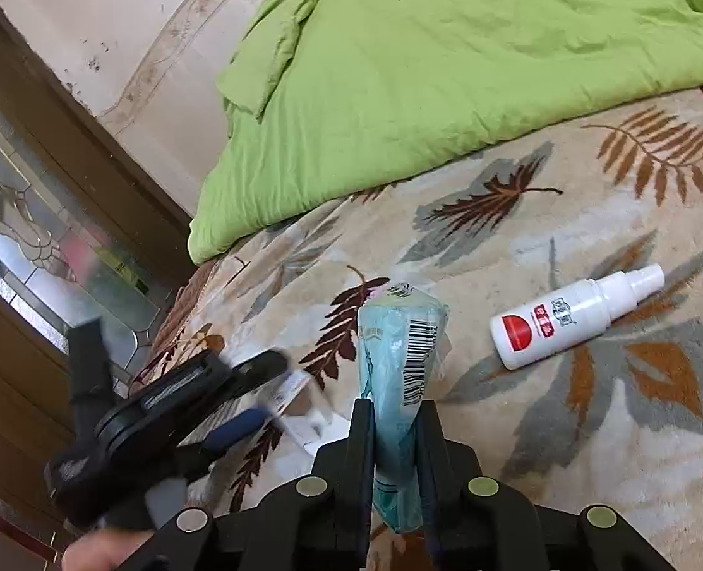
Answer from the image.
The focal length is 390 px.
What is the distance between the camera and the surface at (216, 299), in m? 0.570 metres
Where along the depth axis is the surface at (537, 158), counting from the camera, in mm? 314 millimetres
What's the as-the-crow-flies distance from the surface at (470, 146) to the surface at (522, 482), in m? 0.351 metres
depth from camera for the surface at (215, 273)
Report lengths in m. 0.687 metres
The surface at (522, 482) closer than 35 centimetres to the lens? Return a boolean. true
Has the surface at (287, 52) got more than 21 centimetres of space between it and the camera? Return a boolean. true
